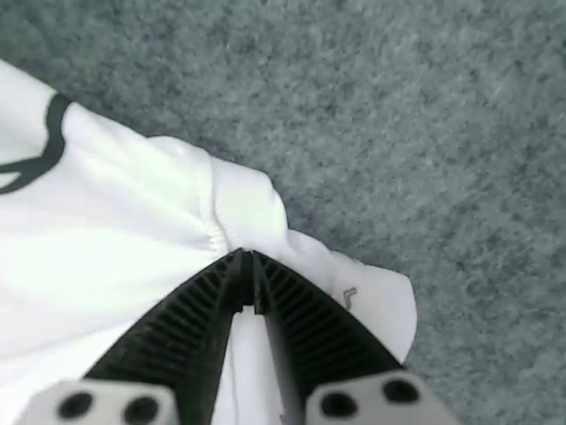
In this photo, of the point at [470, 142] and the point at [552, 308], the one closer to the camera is the point at [470, 142].
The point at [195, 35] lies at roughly 10.1cm from the camera.
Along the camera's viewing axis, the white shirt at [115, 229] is 11.2cm out.
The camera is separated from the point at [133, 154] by 10.5cm.
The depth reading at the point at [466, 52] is 10.5cm.
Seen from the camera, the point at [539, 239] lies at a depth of 12.6cm.
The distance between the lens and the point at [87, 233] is 11.1cm.
